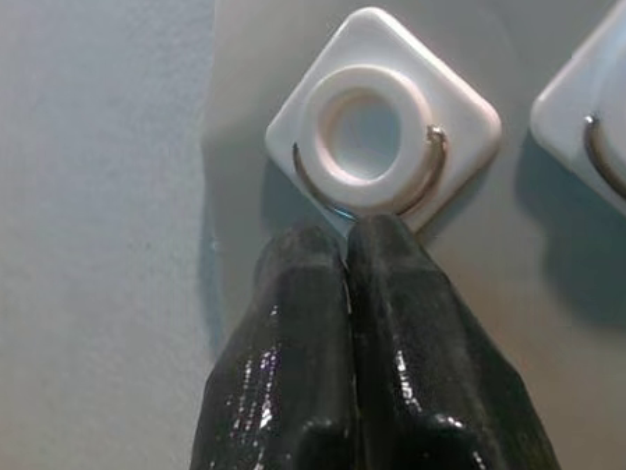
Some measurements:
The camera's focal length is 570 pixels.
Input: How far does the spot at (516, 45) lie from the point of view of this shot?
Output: 10.3 centimeters
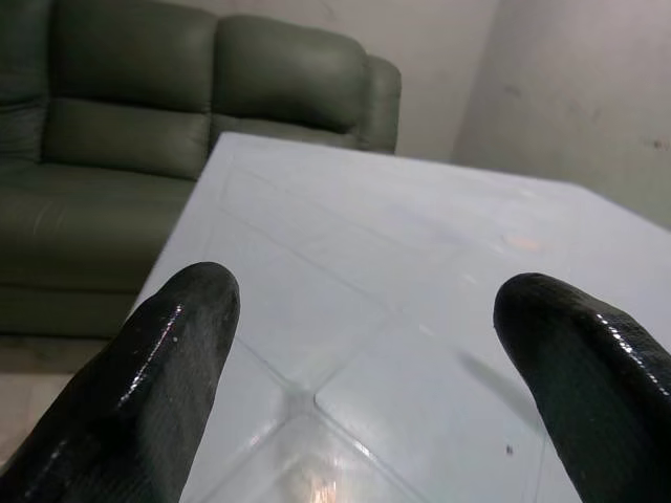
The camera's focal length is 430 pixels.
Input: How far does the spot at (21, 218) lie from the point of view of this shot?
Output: 89.7 centimeters
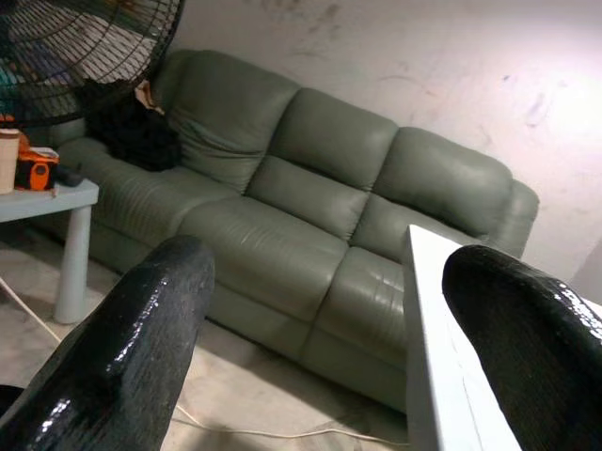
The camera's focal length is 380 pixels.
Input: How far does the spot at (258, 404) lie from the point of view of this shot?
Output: 107.4 centimeters
